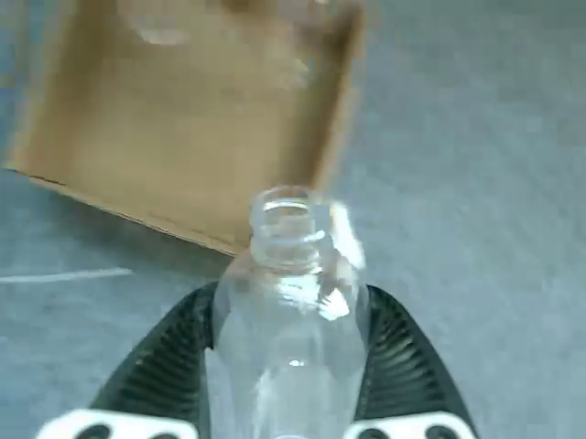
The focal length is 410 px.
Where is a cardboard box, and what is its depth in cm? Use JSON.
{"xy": [166, 134], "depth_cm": 25.2}
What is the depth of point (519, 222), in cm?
29.2
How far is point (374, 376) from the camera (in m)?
0.091
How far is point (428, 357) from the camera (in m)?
0.095
